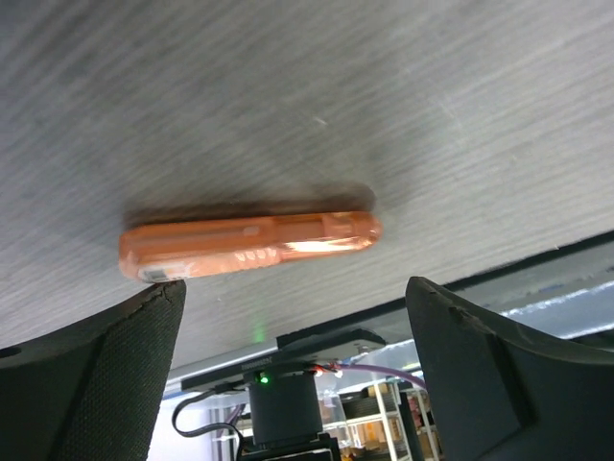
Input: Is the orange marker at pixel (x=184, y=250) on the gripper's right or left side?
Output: Left
